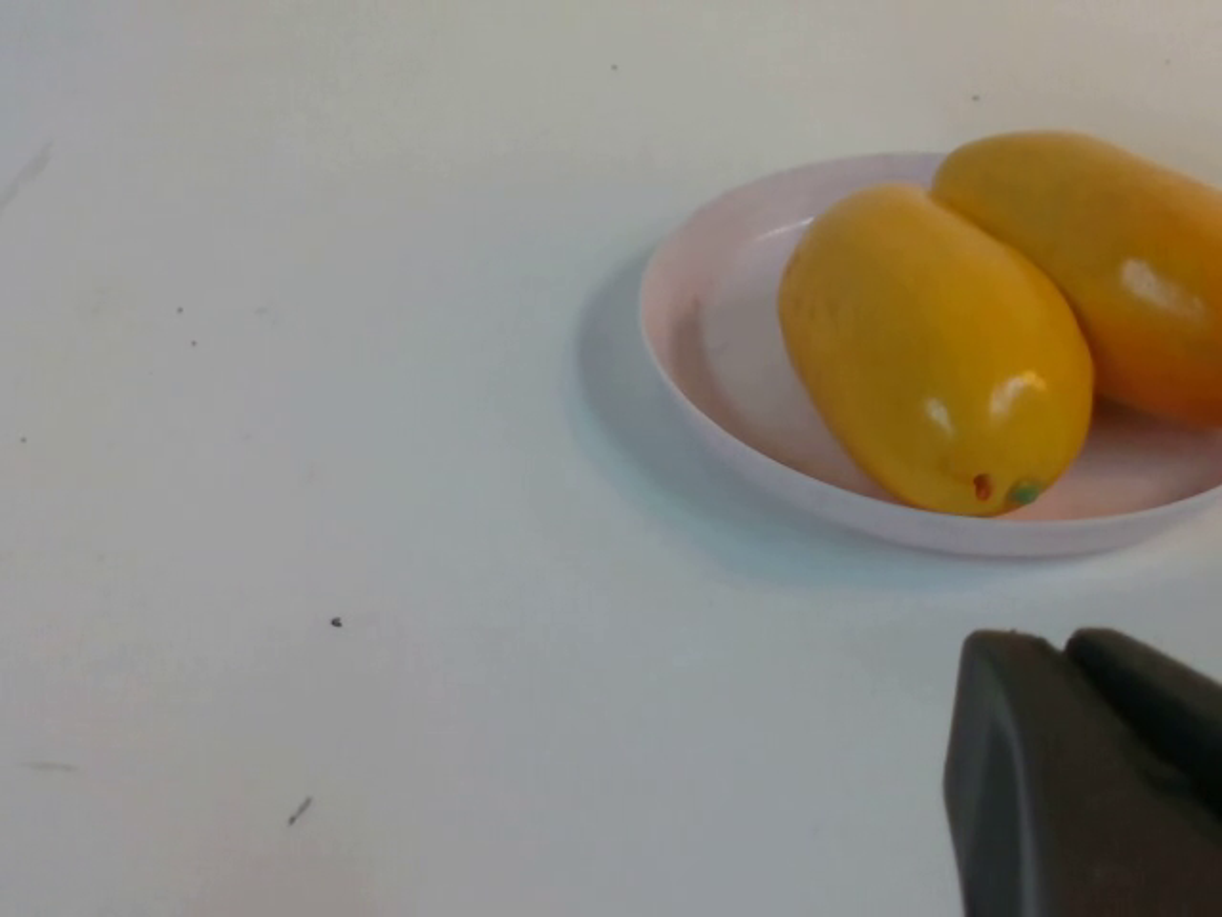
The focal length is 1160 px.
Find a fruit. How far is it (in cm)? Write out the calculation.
Position in the image: (940, 354)
Opposite edges: (843, 442), (1025, 260)
Size in the image = sqrt((1025 - 843)^2 + (442 - 260)^2) = 257 px
Real size: about 6.1 cm
Depth = focal length * real size / size in the image = 1160 * 6.1 / 257 = 27.5 cm
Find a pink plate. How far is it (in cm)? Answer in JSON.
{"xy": [1142, 476], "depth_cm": 29.3}
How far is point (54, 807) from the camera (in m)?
0.241
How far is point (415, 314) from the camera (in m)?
0.368
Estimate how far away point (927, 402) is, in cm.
26.1
